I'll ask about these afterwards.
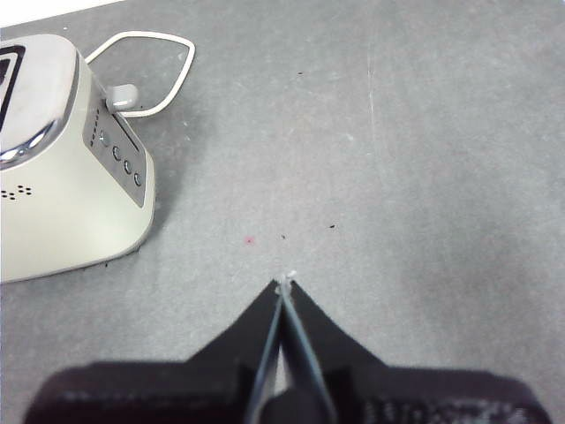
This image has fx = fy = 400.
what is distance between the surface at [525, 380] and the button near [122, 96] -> Just about 42.0 cm.
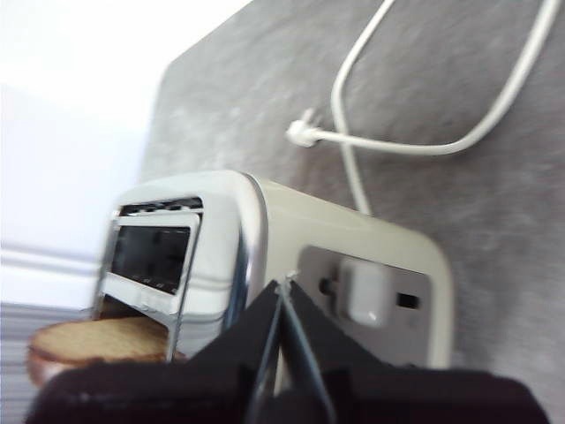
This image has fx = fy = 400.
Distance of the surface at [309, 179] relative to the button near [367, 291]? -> About 27.7 cm, straight-line.
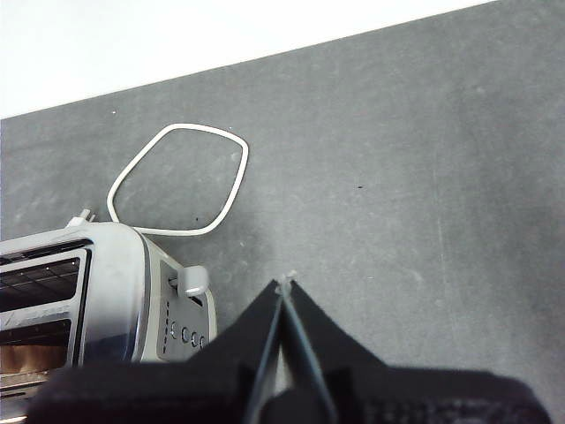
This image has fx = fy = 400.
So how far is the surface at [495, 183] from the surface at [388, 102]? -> Approximately 18.4 cm.
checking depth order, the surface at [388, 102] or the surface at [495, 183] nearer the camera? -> The surface at [495, 183] is the nearer one.
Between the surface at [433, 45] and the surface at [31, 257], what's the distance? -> Roughly 58.2 cm.
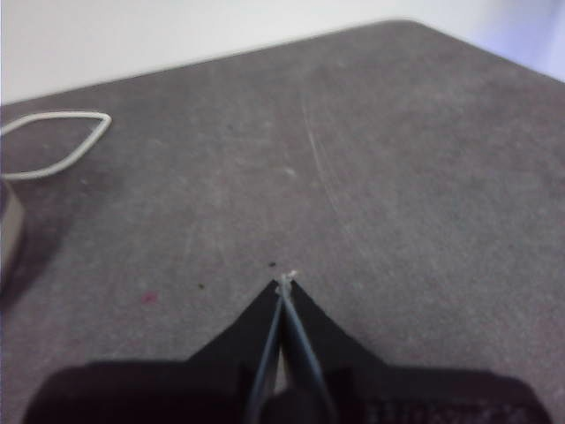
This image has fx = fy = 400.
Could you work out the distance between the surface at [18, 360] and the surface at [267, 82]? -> Estimated: 44.6 cm.
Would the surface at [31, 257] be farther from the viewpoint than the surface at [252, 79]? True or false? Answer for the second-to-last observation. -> false
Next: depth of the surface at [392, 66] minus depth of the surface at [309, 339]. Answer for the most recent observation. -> The surface at [392, 66] sits 46.3 cm further back.
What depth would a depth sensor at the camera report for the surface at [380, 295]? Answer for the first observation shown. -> It's about 37.5 cm away.
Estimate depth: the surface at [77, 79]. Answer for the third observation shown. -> About 66.3 cm from the camera.
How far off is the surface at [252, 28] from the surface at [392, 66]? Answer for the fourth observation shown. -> I get 26.9 cm.
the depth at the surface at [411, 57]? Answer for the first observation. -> 52.6 cm from the camera.
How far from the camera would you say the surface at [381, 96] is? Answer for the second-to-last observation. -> I'd say 57.4 cm.
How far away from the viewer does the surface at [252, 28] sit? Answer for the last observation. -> Depth: 68.4 cm.
